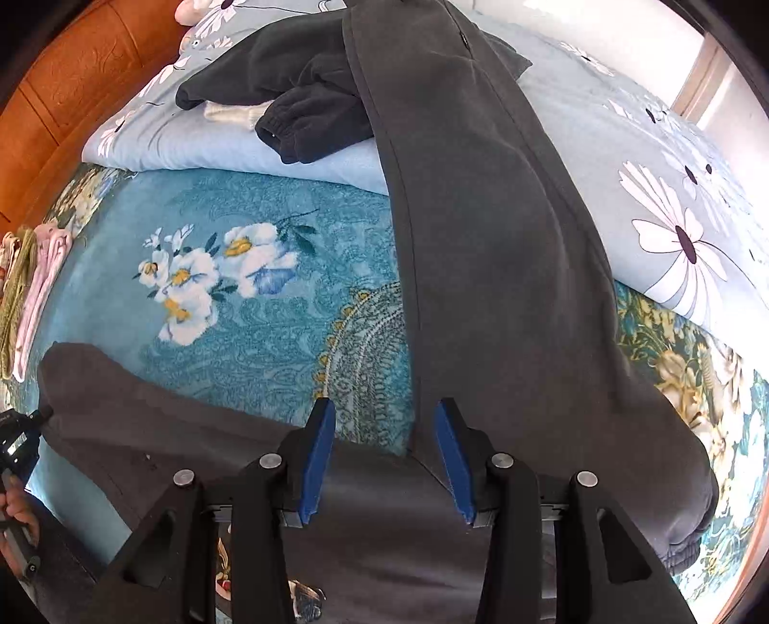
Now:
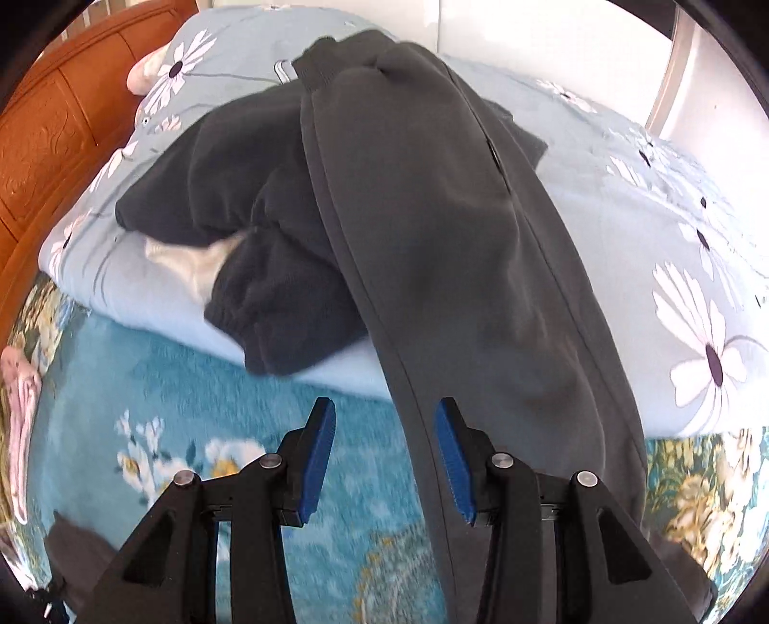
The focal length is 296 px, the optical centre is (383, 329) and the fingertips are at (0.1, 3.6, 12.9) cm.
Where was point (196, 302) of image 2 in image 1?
[249, 129]
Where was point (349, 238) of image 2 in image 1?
[365, 73]
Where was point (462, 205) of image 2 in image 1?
[434, 54]
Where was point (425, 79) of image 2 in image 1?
[426, 3]
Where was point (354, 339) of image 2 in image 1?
[363, 139]
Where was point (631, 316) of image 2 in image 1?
[592, 173]
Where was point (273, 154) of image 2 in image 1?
[318, 45]
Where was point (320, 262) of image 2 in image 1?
[346, 93]
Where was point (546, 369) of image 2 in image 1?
[497, 152]
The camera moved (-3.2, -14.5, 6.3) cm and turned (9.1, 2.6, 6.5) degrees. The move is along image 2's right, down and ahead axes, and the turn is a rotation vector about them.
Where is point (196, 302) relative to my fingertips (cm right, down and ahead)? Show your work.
In image 1: (249, 129)
Lens distortion: too large to triangulate
Depth by eye ≈ 22.5 cm
Right of the camera ≈ -16.6 cm
Down from the camera ≈ -2.5 cm
Offset = (right, down, depth) − fingertips = (-16.6, -2.5, 22.5) − (0.1, 3.6, 12.9) = (-16.7, -6.1, 9.6) cm
Between the fingers? no
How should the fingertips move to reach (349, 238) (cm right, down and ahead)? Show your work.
In image 1: (365, 73)
Lens distortion: too large to triangulate
Depth by eye ≈ 16.0 cm
Right of the camera ≈ -1.9 cm
Down from the camera ≈ -5.1 cm
Offset = (right, down, depth) − fingertips = (-1.9, -5.1, 16.0) − (0.1, 3.6, 12.9) = (-2.0, -8.7, 3.1) cm
Between the fingers? no
